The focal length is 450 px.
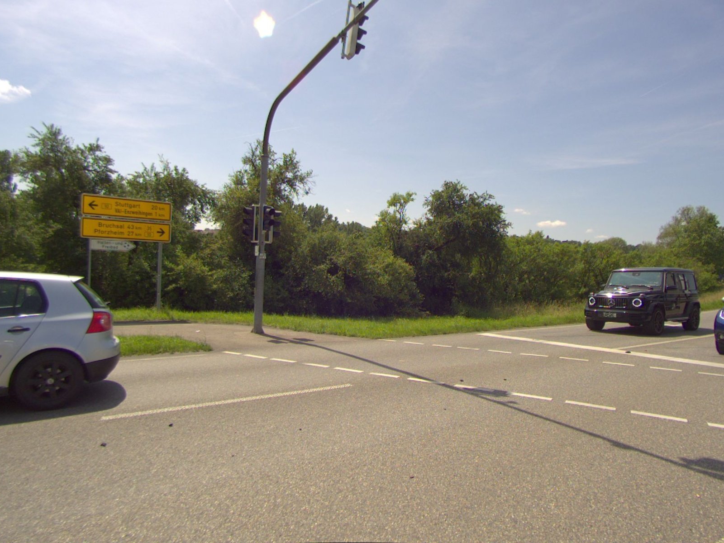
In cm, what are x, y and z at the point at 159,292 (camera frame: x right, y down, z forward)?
(-809, 82, 1770)

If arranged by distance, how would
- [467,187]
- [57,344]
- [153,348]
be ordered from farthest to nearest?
[467,187]
[153,348]
[57,344]

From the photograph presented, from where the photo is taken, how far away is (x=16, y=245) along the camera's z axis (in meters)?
13.6

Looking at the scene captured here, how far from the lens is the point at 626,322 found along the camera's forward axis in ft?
50.8

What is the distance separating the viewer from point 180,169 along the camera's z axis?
19972 mm

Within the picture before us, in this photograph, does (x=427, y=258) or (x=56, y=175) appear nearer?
(x=56, y=175)

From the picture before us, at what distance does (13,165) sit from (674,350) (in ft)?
71.8

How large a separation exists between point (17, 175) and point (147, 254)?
19.5 feet

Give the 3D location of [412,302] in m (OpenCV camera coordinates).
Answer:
(2.85, 1.72, 25.52)

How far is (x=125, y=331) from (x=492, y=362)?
226 inches

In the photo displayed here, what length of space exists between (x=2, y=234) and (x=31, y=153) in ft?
20.7

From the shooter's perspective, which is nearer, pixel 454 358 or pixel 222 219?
pixel 454 358

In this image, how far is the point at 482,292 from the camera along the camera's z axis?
1029 inches

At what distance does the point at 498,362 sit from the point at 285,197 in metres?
15.1

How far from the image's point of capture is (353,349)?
909 centimetres

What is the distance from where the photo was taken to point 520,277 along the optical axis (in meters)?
30.0

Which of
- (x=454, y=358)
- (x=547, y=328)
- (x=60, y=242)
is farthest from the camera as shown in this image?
(x=60, y=242)

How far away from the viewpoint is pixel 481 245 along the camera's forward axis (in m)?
26.1

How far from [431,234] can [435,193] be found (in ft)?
7.50

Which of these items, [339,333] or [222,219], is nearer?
[339,333]

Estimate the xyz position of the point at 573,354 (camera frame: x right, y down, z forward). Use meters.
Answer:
(4.14, 1.57, 8.78)

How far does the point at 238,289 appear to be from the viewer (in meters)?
19.2

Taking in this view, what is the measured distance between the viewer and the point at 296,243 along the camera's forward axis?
22728 mm
